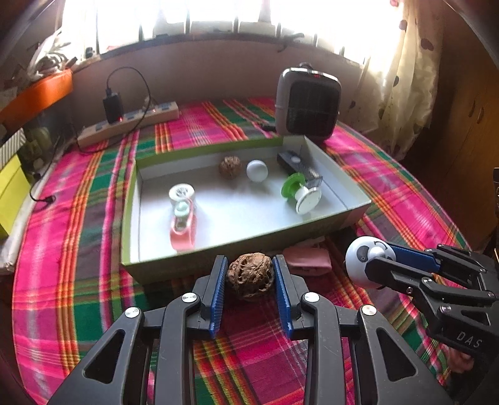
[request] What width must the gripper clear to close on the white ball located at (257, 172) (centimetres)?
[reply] 2.6
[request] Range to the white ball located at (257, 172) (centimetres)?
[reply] 22.3
